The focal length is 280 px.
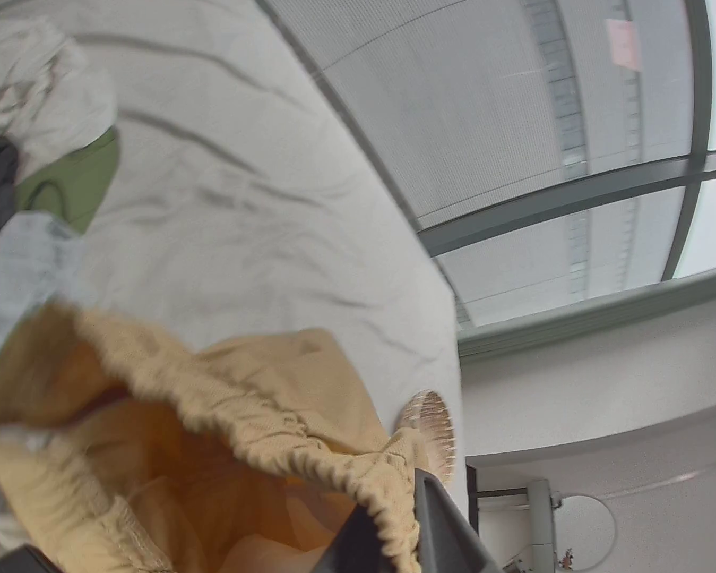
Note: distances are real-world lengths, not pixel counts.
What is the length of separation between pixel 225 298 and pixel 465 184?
126.4 centimetres

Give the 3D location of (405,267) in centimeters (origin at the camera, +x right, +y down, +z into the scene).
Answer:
(18.3, -7.5, 106.3)

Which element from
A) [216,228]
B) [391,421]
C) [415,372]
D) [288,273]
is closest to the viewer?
[216,228]

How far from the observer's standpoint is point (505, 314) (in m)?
1.796

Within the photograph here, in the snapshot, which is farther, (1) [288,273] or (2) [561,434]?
(2) [561,434]

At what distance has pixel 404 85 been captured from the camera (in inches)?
39.42

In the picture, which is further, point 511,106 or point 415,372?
point 511,106

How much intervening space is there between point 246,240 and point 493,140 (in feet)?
3.862

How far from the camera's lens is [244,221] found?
0.451 meters

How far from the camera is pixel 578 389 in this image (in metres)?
1.463

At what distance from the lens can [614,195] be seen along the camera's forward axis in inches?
38.34

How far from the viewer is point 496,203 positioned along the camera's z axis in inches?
51.97

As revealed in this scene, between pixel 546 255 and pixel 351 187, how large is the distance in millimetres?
1228

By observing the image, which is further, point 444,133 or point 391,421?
point 444,133

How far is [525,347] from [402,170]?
1565mm

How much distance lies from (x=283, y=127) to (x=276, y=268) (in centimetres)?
39.5

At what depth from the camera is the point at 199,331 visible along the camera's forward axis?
0.329 meters

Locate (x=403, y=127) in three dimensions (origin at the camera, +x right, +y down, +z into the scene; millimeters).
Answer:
(180, -706, 1129)

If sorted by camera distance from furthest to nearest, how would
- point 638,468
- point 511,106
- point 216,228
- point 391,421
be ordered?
point 638,468 > point 511,106 > point 391,421 > point 216,228

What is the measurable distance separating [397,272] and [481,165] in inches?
28.37

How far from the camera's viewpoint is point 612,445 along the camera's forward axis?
53.61 inches

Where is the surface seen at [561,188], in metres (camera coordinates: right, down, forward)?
(1.006, -0.540, 1.149)

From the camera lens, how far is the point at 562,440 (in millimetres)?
1342
